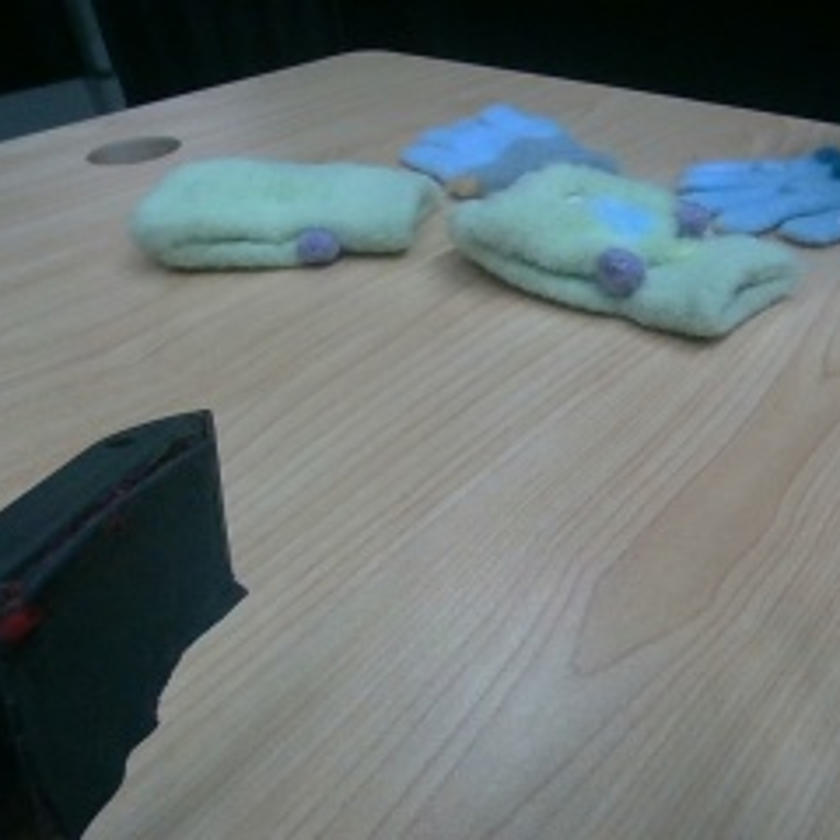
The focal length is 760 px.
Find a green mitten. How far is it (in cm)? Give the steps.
Position in the image: (582, 236)
Edge pixels: (463, 205), (787, 293)
Size in the image = sqrt((787 - 463)^2 + (293 - 205)^2) = 336 px
True size: about 11.8 cm
Depth = focal length * true size / size in the image = 760 * 11.8 / 336 = 26.7 cm
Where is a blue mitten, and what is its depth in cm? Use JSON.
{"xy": [838, 197], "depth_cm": 31.1}
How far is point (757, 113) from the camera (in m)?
0.440
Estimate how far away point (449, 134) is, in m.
0.397
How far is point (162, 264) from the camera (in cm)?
30.3
